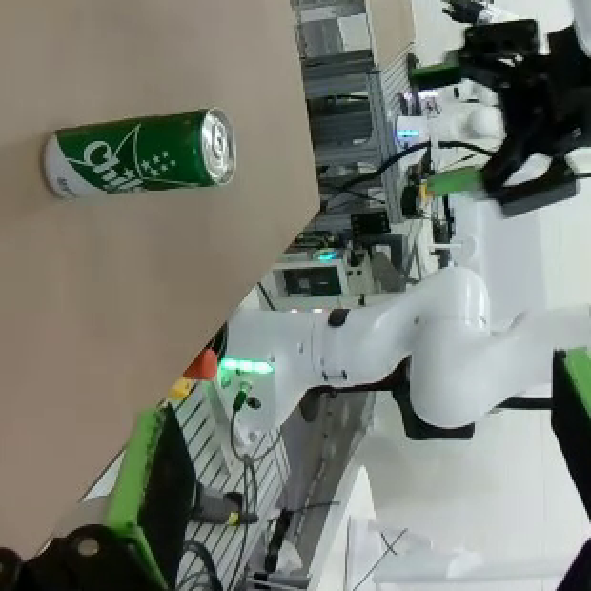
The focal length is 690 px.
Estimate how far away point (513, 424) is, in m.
3.710
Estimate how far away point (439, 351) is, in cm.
85.4
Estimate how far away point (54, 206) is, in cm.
47.1
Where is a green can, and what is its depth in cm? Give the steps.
Pixel: (140, 155)
Endpoints: (135, 119), (141, 191)
Size in pixels = √((141 - 135)² + (191 - 119)²) = 72 px
Actual size ≈ 4.9 cm
Distance from the camera = focal length × actual size / size in pixels = 690 × 4.9 / 72 = 47.0 cm
